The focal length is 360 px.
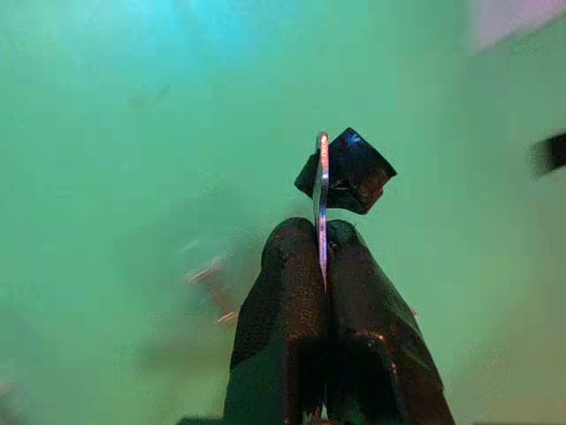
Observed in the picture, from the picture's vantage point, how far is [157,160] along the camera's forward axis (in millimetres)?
126

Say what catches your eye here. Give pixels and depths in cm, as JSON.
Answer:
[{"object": "key", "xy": [322, 204], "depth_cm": 9.1}]

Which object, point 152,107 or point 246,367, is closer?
point 246,367

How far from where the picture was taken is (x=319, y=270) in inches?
3.02

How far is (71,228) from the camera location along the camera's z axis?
0.122m

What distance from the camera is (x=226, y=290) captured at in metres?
0.138

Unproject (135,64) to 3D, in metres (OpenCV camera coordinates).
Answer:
(-0.050, -0.049, 0.119)

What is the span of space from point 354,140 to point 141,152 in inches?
2.84

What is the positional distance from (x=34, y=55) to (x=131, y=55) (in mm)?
28

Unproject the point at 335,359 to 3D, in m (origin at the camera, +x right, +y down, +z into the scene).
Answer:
(0.009, 0.027, 0.065)

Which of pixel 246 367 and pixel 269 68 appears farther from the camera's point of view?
pixel 269 68

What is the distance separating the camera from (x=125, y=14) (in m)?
0.115

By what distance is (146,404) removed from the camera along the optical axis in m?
0.139

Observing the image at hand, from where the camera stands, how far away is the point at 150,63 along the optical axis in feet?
0.393

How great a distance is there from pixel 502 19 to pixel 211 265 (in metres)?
0.155

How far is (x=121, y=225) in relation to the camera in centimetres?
12.6
